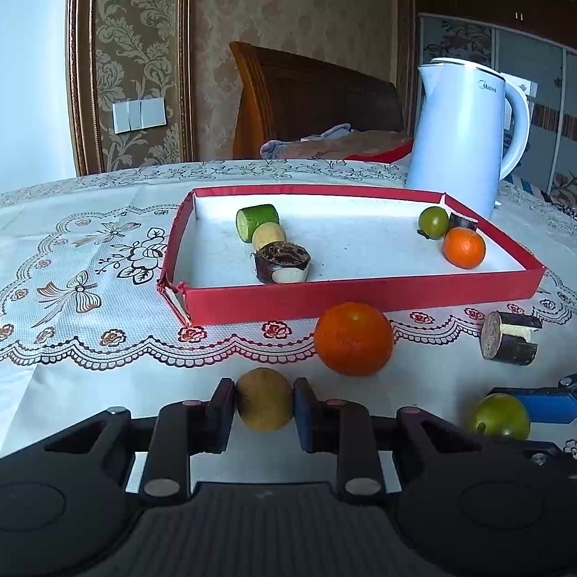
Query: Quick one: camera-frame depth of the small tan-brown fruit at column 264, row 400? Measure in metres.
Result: 0.14 metres.
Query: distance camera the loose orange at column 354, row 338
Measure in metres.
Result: 0.17 metres.
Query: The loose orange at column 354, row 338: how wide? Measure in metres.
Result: 0.04 metres.
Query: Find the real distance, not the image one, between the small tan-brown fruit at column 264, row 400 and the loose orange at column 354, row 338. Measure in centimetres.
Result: 6 centimetres.
